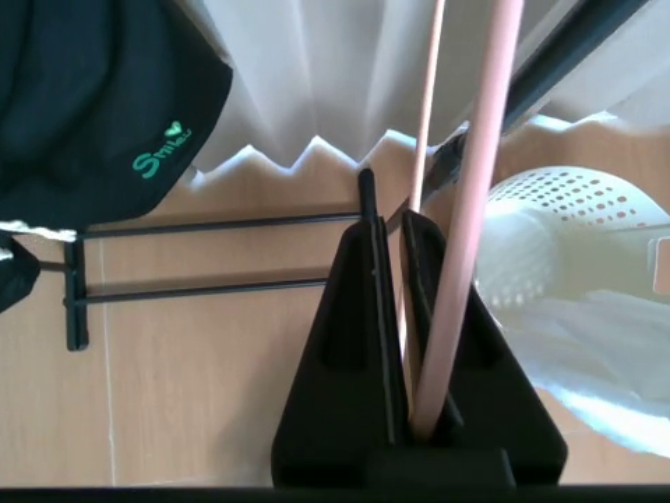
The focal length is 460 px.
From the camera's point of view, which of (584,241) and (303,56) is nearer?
(303,56)

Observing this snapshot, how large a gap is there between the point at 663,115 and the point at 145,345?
1.475 meters

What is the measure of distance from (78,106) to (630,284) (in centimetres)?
104.8

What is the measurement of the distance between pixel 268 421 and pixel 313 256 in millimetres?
428

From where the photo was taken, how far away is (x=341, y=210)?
3.967ft

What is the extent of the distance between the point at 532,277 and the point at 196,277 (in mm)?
876

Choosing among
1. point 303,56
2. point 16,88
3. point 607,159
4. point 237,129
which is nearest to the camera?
point 16,88

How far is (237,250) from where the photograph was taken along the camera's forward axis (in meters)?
1.190

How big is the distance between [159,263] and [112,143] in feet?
2.436

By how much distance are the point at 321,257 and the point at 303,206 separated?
0.143m

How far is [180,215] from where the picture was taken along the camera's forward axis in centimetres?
119.0

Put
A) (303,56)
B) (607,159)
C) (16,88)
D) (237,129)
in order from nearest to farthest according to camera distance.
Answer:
1. (16,88)
2. (303,56)
3. (237,129)
4. (607,159)

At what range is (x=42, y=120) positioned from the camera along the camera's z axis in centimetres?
39.9

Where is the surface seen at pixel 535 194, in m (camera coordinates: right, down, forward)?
(0.493, -0.141, 1.111)

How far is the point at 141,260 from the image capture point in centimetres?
118.0

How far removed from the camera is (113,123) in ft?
1.523

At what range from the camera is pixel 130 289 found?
3.842 feet

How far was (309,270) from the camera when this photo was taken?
1192mm

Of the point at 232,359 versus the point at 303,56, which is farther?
the point at 232,359

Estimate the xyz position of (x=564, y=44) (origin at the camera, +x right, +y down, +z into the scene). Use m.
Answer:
(0.102, -0.093, 0.200)

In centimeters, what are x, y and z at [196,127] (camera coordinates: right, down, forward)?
(-16.7, -14.9, 55.7)

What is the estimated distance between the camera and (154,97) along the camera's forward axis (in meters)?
0.474

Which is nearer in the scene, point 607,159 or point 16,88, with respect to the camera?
point 16,88
